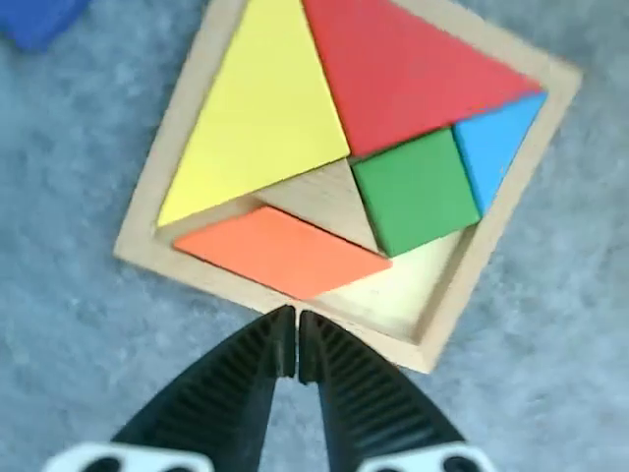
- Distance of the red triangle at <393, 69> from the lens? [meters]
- The depth is 0.142 meters.
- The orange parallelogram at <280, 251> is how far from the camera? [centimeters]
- Roughly 15.2 centimeters from the viewpoint.
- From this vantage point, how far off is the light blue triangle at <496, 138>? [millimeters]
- I'd say 150 millimeters.
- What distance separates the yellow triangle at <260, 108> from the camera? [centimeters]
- Around 14.1 centimeters.
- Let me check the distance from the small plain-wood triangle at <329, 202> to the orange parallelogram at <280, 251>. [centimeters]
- About 2.4 centimeters.
